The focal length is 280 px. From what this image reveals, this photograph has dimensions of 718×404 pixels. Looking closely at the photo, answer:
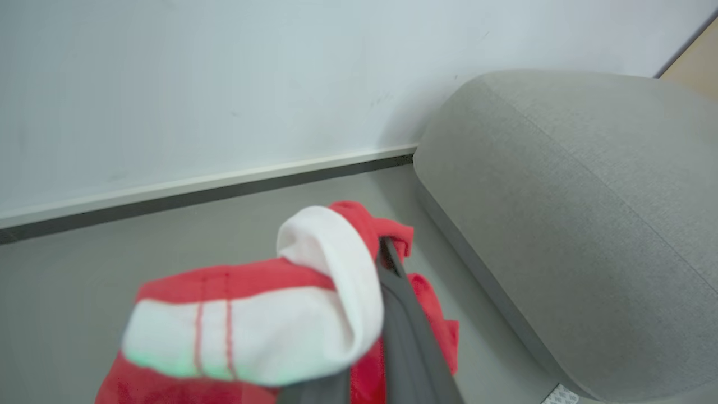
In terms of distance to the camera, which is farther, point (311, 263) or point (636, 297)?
point (636, 297)

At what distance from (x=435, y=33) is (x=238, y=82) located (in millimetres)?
374

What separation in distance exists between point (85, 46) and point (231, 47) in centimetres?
16.8

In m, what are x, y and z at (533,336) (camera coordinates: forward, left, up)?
(0.453, -0.295, -0.207)

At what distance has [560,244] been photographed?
0.38 metres

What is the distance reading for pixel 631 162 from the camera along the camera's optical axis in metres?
0.36

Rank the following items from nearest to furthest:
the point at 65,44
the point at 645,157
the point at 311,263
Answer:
the point at 311,263 → the point at 65,44 → the point at 645,157

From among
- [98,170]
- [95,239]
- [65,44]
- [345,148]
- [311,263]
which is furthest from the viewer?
[345,148]

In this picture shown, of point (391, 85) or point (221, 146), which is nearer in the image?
point (221, 146)

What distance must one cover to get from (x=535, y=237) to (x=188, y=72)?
1.831 feet

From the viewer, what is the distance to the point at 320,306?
6.3 centimetres

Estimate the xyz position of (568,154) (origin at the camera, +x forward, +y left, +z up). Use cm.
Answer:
(37.6, -29.4, 8.5)

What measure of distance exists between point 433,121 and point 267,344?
1.840ft

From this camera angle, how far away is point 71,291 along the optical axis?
0.41 meters

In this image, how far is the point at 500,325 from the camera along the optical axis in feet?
1.79

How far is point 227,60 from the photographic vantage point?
1.280ft

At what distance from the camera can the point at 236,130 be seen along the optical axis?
483 millimetres

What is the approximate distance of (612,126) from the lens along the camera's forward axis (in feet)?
1.29

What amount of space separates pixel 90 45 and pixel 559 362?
0.78 metres

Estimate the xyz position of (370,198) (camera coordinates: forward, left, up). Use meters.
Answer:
(0.682, -0.028, 0.039)

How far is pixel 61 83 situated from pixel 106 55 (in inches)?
2.67

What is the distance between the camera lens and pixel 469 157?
0.48 meters

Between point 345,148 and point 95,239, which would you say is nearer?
point 95,239
